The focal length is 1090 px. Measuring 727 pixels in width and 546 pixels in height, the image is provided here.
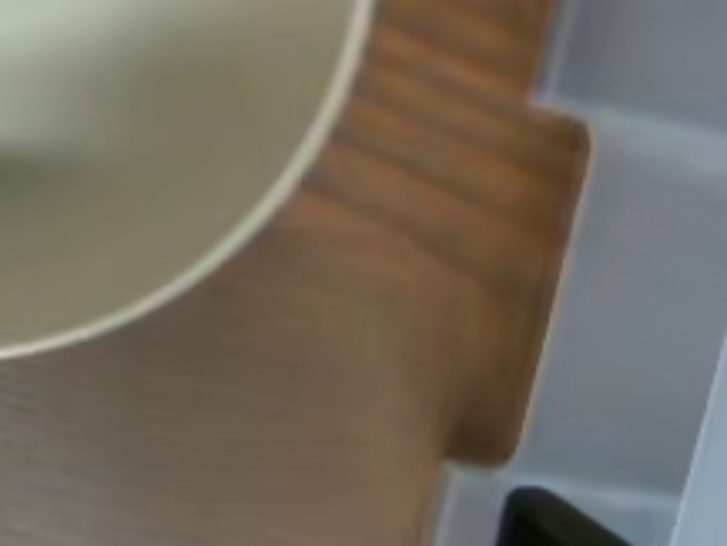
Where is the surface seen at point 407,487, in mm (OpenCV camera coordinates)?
(10, 59, 323)

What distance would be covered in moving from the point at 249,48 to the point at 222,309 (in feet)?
0.26

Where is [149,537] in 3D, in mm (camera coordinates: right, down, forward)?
(-58, 71, 296)

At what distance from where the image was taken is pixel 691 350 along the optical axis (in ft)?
1.14

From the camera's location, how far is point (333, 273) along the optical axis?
0.987ft

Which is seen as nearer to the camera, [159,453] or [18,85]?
[18,85]

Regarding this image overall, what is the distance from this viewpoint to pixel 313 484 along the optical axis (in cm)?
31.2

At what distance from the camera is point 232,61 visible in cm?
24.4

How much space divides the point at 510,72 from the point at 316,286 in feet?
0.26

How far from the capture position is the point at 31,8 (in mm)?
254

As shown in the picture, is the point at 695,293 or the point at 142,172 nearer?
the point at 142,172

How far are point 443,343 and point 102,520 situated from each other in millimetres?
105

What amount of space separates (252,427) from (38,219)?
88 millimetres

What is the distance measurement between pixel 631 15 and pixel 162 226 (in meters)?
0.16

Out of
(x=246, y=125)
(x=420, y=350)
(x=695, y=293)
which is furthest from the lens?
(x=695, y=293)

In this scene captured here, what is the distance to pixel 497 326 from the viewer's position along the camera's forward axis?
323 millimetres

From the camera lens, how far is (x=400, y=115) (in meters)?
0.30

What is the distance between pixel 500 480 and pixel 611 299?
60 mm

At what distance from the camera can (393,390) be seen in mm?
315

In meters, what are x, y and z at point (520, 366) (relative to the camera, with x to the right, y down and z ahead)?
(0.041, 0.025, 0.328)

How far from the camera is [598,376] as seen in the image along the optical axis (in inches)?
13.31

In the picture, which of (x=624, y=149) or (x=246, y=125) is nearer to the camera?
(x=246, y=125)

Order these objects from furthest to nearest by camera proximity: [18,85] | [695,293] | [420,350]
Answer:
1. [695,293]
2. [420,350]
3. [18,85]
